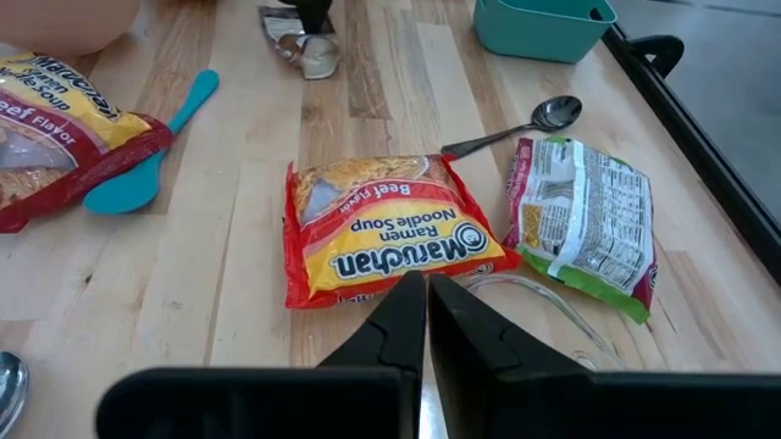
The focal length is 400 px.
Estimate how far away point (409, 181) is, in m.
0.274
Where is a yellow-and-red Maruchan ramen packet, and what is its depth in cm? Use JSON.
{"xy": [378, 238], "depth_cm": 24.0}
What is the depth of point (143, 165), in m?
0.285
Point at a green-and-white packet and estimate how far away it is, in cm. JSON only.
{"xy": [586, 220], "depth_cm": 27.6}
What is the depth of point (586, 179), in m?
0.302
